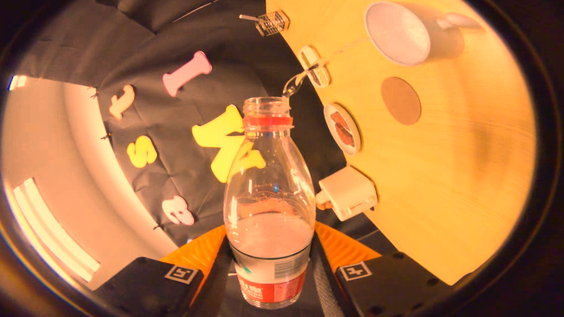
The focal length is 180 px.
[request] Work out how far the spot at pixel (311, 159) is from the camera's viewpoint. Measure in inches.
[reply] 34.0
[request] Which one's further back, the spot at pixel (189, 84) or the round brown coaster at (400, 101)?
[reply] spot at pixel (189, 84)
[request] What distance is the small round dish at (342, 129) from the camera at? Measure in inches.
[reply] 22.7
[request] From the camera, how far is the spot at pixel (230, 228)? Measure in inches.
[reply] 4.0
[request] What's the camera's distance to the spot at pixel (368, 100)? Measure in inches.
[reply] 14.0
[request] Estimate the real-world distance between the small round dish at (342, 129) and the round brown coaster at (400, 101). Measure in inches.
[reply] 12.9
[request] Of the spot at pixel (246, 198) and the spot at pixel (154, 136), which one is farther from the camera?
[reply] spot at pixel (154, 136)
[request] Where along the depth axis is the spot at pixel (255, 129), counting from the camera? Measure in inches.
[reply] 3.9
